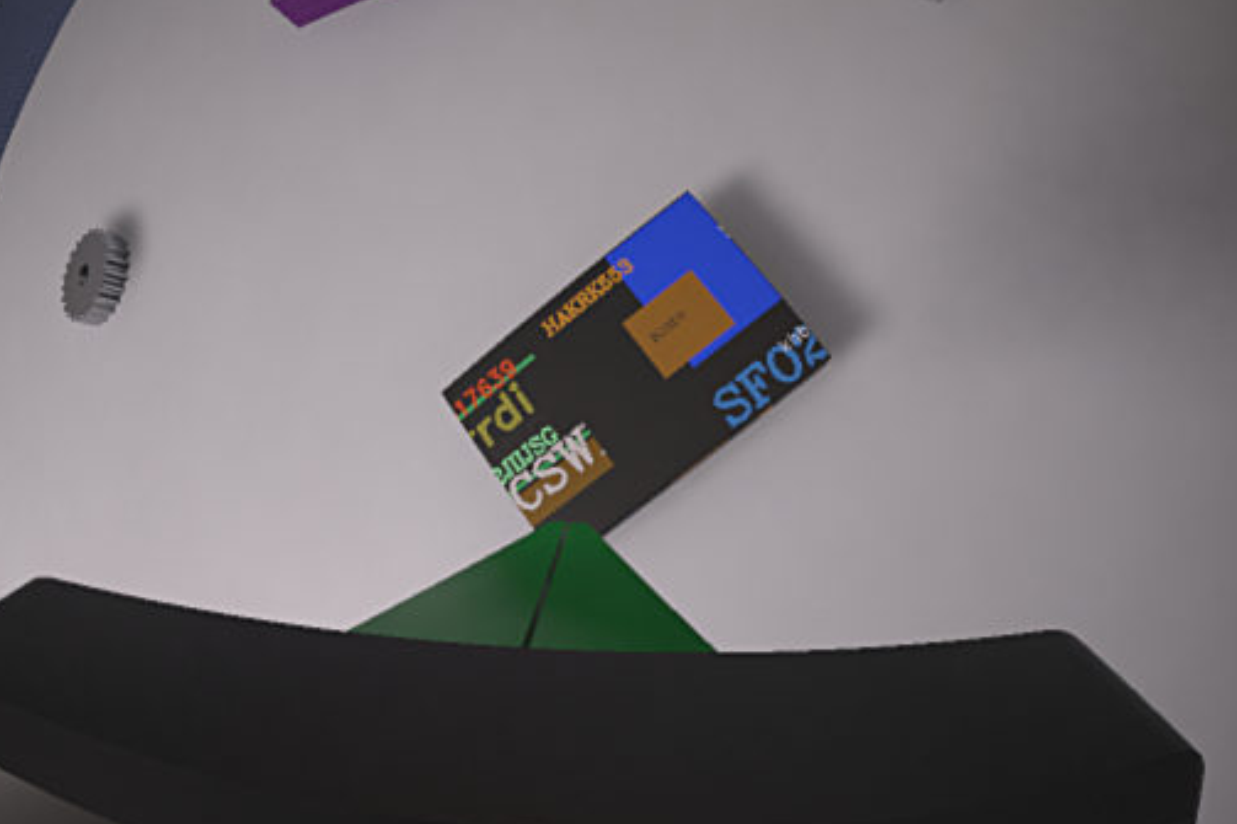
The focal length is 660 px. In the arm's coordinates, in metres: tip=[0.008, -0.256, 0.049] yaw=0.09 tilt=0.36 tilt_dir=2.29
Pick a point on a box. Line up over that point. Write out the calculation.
Box: pixel (633, 372)
Where the gripper would land: (648, 507)
Offset right in the image ~ -0.003 m
Offset up in the image ~ 0.046 m
Image right, in the arm's axes = (cos(yaw), sin(yaw)) = (cos(0.09), sin(0.09)) = (0.996, 0.090)
Image up, in the arm's axes = (-sin(yaw), cos(yaw)) = (-0.090, 0.996)
Move = offset right * image right + offset up * image up = -0.003 * (0.996, 0.090) + 0.046 * (-0.090, 0.996) = (-0.007, 0.046) m
New position = tip + move = (0.008, -0.256) + (-0.007, 0.046) = (0.001, -0.210) m
Length of the move = sqrt((-0.007)**2 + 0.046**2) = 0.047 m
Lined up to begin with (within 0.02 m)? 0.047 >= 0.02, so no
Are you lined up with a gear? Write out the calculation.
Gear: pixel (94, 276)
Where the gripper would land: (648, 507)
Offset right in the image ~ -0.325 m
Offset up in the image ~ 0.111 m
Image right, in the arm's axes = (cos(yaw), sin(yaw)) = (cos(0.09), sin(0.09)) = (0.996, 0.090)
Image up, in the arm's axes = (-sin(yaw), cos(yaw)) = (-0.090, 0.996)
Move = offset right * image right + offset up * image up = -0.325 * (0.996, 0.090) + 0.111 * (-0.090, 0.996) = (-0.334, 0.081) m
New position = tip + move = (0.008, -0.256) + (-0.334, 0.081) = (-0.326, -0.175) m
Length of the move = sqrt((-0.334)**2 + 0.081**2) = 0.344 m
Lined up (within 0.02 m)? 0.344 >= 0.02, so no
